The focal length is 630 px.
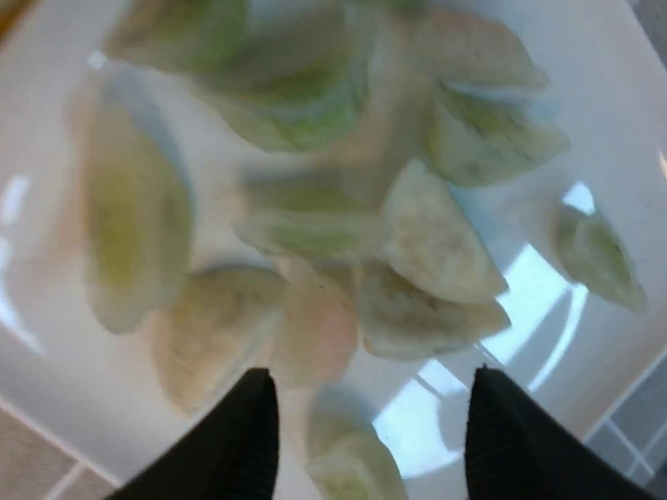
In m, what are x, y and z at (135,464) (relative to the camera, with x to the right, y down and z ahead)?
(-0.065, 0.071, 0.212)

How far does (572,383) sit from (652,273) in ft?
0.197

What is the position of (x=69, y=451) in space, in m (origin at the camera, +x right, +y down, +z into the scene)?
(-0.086, 0.066, 0.210)

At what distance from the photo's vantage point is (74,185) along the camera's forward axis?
0.590 feet

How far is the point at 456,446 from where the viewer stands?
0.270 metres

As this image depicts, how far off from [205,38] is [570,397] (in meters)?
0.217

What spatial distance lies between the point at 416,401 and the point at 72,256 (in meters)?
0.145

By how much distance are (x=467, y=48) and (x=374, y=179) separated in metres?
0.053

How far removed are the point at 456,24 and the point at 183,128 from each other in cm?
9.5

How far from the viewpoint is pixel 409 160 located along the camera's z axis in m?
0.216

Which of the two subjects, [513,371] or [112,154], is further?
[513,371]

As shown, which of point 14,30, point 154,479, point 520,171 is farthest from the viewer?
point 520,171

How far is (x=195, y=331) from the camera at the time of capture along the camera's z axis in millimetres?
202

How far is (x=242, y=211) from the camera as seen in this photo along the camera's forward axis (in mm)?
201

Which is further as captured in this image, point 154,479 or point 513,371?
point 513,371

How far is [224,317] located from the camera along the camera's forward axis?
0.664 ft

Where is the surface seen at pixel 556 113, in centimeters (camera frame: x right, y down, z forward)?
(8.2, -5.1, 23.0)

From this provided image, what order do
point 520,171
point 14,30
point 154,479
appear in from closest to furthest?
point 154,479
point 14,30
point 520,171

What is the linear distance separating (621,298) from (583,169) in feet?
0.204

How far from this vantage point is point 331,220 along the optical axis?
0.206m

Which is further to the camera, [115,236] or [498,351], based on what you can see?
[498,351]

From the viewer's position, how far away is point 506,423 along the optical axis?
91 millimetres

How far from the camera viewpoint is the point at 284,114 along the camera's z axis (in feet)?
0.605
